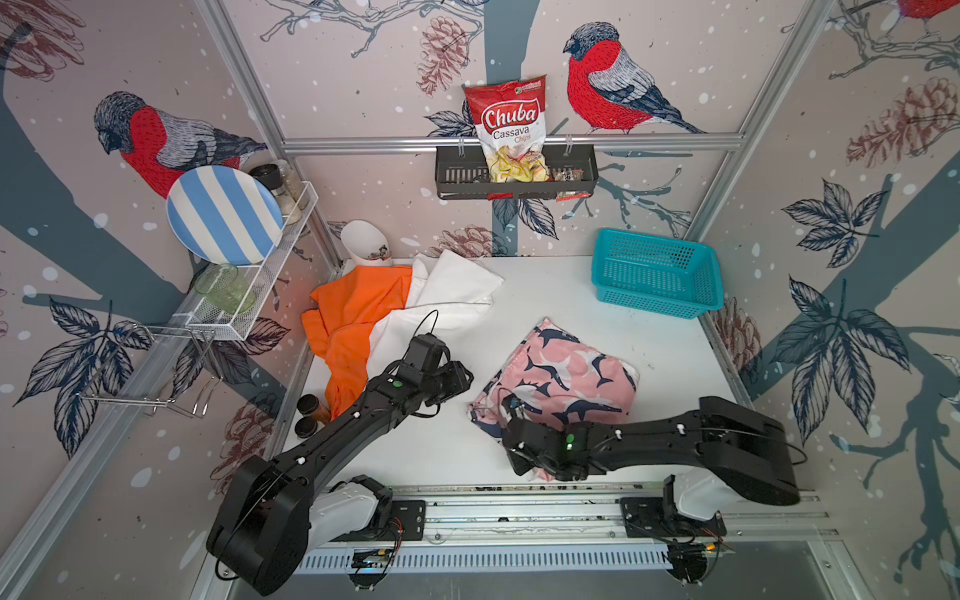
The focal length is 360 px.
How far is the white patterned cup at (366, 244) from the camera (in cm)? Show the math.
Actual size ~ 12.1 cm
Endpoints: (352, 258), (379, 231)
Size in the image = sqrt((379 - 352)**2 + (258 - 231)**2) = 38 px
Depth = focal length * actual size / size in the image = 360 * 12.1 / 38 = 114.6 cm
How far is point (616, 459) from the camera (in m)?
0.542
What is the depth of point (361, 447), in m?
0.530
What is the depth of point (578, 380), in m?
0.933
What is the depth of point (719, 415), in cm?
46.0
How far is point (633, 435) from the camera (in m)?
0.534
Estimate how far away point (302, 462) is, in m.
0.447
